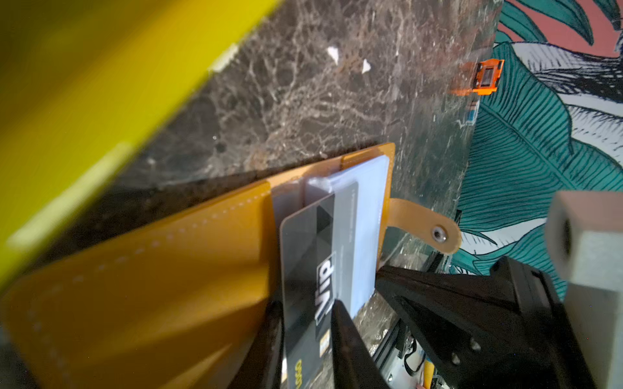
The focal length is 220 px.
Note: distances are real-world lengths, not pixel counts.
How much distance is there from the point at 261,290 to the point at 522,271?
0.18m

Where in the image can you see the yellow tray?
(84, 84)

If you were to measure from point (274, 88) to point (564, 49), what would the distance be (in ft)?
2.05

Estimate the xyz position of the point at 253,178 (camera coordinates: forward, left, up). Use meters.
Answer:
(0.076, 0.018, 0.003)

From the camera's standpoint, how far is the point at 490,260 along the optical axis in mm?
554

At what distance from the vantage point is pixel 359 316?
180mm

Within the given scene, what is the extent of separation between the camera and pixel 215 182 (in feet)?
0.22

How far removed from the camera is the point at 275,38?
7.1 cm

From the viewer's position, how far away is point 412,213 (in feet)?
0.48

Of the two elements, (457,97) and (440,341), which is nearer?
(440,341)

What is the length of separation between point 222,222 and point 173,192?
0.049ft

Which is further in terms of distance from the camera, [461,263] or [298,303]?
[461,263]

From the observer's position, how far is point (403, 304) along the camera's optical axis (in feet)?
0.52

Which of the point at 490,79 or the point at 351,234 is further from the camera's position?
the point at 490,79

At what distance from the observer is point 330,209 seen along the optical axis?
9.3 centimetres

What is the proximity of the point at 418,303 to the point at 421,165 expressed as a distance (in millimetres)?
126

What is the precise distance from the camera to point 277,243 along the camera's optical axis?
0.267 feet

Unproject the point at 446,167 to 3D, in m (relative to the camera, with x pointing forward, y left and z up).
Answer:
(0.319, -0.207, 0.028)
